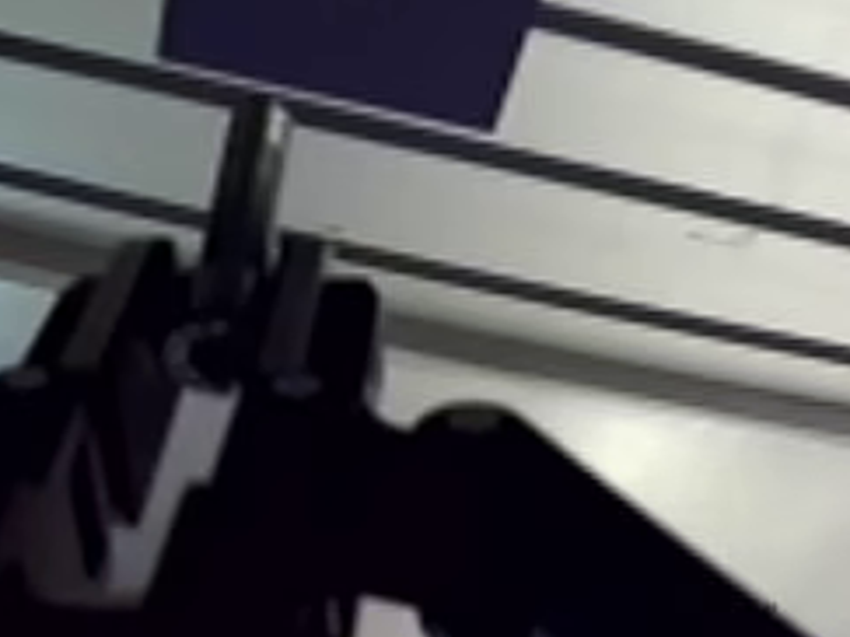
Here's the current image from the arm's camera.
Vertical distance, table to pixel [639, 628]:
0.24 metres
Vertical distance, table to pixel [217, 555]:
0.24 metres
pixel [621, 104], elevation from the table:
0.00 metres
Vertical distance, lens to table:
0.30 metres
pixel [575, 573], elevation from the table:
0.23 metres
